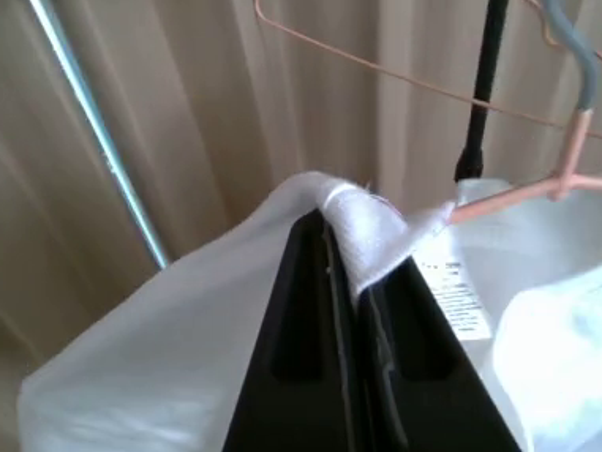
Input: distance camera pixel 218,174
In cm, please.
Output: 87.0
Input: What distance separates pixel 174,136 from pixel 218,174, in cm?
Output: 12.9
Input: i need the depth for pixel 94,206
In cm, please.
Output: 77.4
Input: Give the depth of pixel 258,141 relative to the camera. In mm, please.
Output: 806
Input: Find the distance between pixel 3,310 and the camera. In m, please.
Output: 0.804
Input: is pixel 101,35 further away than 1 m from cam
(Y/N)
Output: N.
